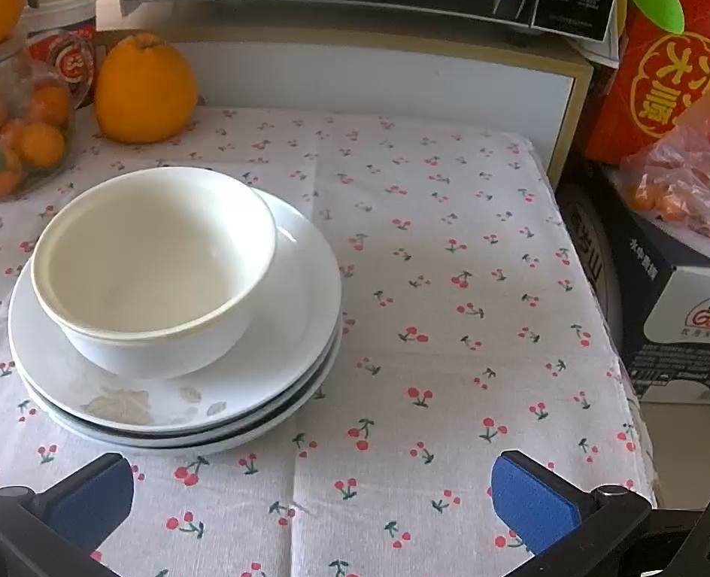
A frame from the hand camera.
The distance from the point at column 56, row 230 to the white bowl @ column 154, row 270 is 2.3 inches.
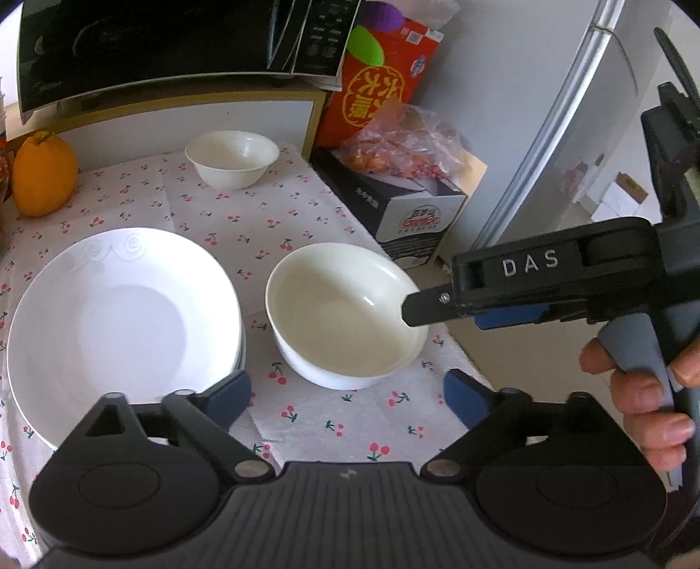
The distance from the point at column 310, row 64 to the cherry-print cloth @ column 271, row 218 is 9.7 inches.
